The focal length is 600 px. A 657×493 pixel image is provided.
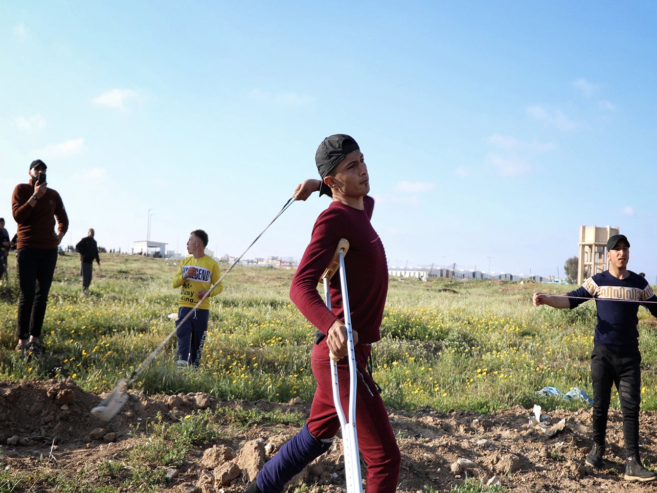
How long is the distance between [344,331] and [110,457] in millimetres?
3144

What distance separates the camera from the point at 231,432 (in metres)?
5.53

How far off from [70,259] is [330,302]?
39.1m

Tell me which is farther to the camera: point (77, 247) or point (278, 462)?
point (77, 247)

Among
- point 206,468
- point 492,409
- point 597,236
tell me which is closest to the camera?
point 206,468

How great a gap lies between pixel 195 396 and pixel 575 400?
15.8 feet

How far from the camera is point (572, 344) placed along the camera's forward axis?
37.3ft

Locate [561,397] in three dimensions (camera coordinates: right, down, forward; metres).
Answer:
(3.07, 1.99, 7.63)

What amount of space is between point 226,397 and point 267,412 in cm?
71

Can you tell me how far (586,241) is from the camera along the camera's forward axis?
28.6m

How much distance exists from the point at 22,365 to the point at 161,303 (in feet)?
25.7

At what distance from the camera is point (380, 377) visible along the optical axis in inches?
339

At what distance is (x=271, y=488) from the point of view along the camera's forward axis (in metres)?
3.38

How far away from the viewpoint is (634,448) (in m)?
5.14

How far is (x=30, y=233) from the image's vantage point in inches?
300

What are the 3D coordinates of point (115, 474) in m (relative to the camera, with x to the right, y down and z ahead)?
(-1.65, 1.77, 4.58)

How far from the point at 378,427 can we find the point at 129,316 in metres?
10.1

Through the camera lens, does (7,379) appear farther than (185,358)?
No

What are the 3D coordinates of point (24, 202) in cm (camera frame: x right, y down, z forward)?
(-378, -53, 769)

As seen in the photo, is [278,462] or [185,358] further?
[185,358]

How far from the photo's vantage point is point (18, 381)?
6155 millimetres

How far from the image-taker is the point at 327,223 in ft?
10.0

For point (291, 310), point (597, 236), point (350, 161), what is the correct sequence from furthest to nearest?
point (597, 236) → point (291, 310) → point (350, 161)
